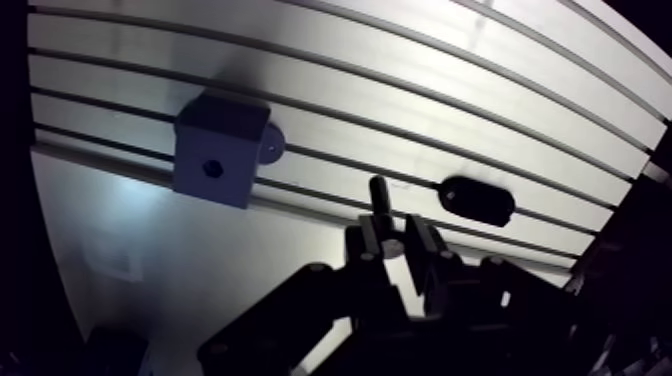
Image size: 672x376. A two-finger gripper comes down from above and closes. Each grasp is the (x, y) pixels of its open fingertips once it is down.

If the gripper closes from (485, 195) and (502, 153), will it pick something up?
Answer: No

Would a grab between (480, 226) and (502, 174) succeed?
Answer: Yes

